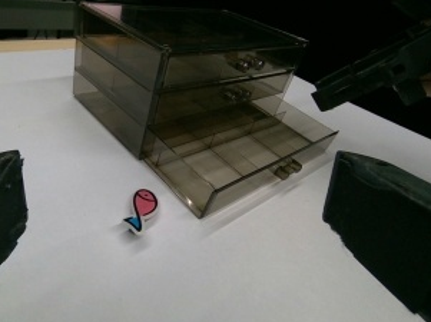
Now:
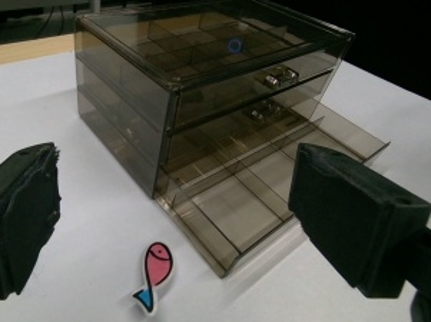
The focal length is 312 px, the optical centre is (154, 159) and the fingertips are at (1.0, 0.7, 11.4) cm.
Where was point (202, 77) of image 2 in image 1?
[188, 46]
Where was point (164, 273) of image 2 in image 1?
[150, 208]
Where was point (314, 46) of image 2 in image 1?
[276, 44]
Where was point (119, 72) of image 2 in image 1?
[116, 49]
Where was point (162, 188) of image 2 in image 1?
[148, 151]
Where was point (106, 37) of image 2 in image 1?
[107, 18]
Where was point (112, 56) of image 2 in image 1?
[110, 36]
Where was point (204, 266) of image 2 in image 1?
[184, 209]
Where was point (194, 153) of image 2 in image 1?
[175, 128]
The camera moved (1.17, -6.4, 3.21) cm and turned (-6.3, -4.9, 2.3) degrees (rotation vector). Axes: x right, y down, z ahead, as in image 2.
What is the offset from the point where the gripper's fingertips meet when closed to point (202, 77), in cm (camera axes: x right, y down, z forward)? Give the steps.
Match in image 1: (188, 46)
Lens distortion: small
Without the rotation = (188, 46) rotated by (6.3, 4.9, -2.3) degrees = (212, 2)
Parallax in y = 2 − 77 = -75 px
Pixels from centre = 2 − 159 = -157 px
Depth = (focal length × move down − pixels from centre × move ahead) / parallax = (312 × (-6.4) − (-157) × 3.21) / (-75) = (-1996.8 − (-503.97)) / (-75) = -1492.83 / (-75) = 19.9 cm
Right of the camera = (x − centre x) × depth / focal length = (202 − 154) × 19.9 / 312 = 3.1 cm
Down from the camera = (y − centre y) × depth / focal length = (77 − 159) × 19.9 / 312 = -5.2 cm
Offset = (right, down, depth) − fingertips = (3.1, -5.2, 19.9) − (1.0, 0.7, 11.4) = (2.1, -5.9, 8.5) cm
Between the fingers? no
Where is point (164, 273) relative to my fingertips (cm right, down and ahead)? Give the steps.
Match in image 1: (150, 208)
Lens distortion: small
Without the rotation = (150, 208) rotated by (6.3, 4.9, -2.3) degrees = (178, 173)
Parallax in y = 173 − 273 = -100 px
Pixels from centre = 173 − 159 = 14 px
Depth = (focal length × move down − pixels from centre × move ahead) / parallax = (312 × (-6.4) − 14 × 3.21) / (-100) = (-1996.8 − 44.94) / (-100) = -2041.74 / (-100) = 20.4 cm
Right of the camera = (x − centre x) × depth / focal length = (164 − 154) × 20.4 / 312 = 0.7 cm
Down from the camera = (y − centre y) × depth / focal length = (273 − 159) × 20.4 / 312 = 7.5 cm
Offset = (right, down, depth) − fingertips = (0.7, 7.5, 20.4) − (1.0, 0.7, 11.4) = (-0.3, 6.8, 9.0) cm
Between the fingers? no
